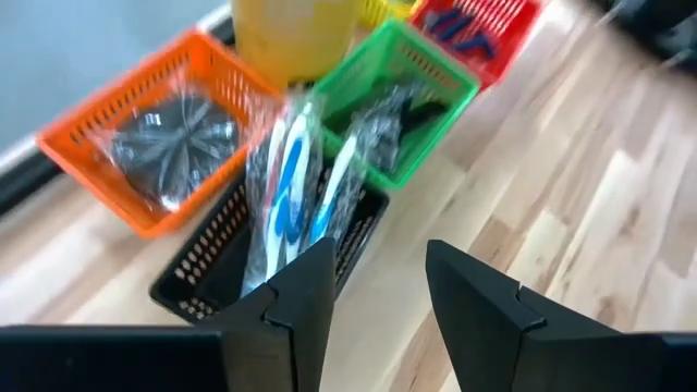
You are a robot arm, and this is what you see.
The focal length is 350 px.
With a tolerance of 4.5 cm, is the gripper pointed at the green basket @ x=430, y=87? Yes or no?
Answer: No
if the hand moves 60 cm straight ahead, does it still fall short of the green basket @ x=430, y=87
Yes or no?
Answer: No
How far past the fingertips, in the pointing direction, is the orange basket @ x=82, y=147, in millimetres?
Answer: 166 mm
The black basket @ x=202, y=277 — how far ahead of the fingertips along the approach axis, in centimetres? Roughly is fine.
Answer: 15 cm
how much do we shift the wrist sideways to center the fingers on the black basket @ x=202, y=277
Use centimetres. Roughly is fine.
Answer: 13 cm to the left
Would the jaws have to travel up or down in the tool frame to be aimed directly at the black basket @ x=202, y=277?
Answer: Down
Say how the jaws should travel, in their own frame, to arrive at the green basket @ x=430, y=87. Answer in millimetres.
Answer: 73 mm to the right, 39 mm up, 294 mm forward
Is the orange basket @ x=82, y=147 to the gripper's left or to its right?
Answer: Left
